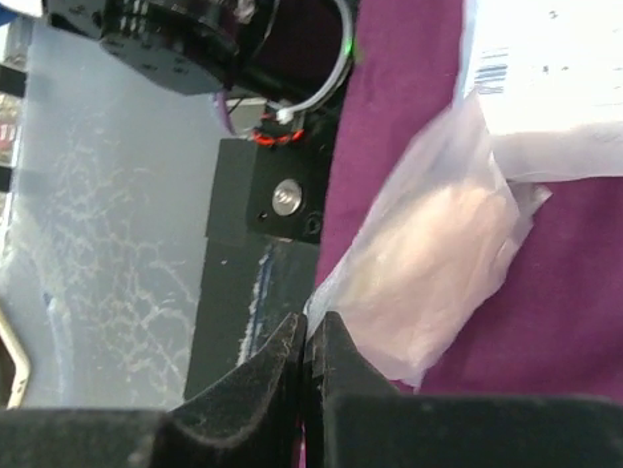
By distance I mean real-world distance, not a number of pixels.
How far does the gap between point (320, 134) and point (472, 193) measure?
13.2 cm

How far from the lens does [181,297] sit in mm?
357

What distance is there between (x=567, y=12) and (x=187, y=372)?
290mm

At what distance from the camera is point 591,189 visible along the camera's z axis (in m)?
0.186

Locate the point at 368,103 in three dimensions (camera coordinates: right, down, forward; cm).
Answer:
(2.8, -6.4, 25.8)

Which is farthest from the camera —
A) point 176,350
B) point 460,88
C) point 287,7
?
point 176,350

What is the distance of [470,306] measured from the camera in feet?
0.584

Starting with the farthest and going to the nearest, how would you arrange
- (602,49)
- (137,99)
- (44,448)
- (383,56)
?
1. (137,99)
2. (383,56)
3. (602,49)
4. (44,448)

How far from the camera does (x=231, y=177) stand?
33.4cm

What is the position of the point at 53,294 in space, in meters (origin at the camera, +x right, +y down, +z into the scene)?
(-0.244, 0.058, 0.502)

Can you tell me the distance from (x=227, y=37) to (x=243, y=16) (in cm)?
1.1

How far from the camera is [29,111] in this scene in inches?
23.17

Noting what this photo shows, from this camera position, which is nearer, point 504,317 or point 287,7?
point 504,317

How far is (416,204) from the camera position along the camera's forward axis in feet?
0.544

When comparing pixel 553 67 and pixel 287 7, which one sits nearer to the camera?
pixel 553 67

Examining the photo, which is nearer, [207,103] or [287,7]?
[287,7]

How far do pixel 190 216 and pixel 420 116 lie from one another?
0.184 meters

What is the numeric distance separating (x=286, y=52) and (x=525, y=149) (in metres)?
0.118

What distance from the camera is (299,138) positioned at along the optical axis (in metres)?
0.291

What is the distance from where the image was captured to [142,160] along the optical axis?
1.356 ft

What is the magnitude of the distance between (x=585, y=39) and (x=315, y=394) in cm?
13.6

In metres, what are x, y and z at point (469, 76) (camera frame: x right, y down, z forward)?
(0.056, -0.056, 0.186)

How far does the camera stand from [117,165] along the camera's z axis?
1.447 feet
